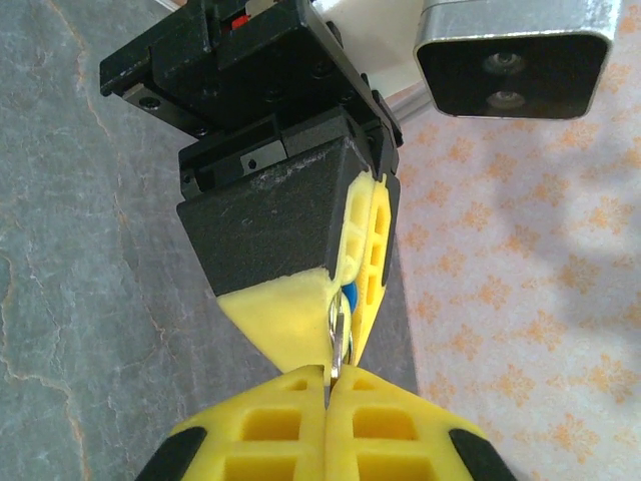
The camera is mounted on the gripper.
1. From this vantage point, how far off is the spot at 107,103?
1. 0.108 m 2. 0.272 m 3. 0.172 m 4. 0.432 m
4. 0.432 m
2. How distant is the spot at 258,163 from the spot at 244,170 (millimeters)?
6 mm.
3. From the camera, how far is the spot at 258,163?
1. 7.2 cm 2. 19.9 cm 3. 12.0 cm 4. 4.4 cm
3. 12.0 cm
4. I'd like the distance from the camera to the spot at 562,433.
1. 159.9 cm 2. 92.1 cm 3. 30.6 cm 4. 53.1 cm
4. 53.1 cm
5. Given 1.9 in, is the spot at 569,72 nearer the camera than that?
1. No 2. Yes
1. No
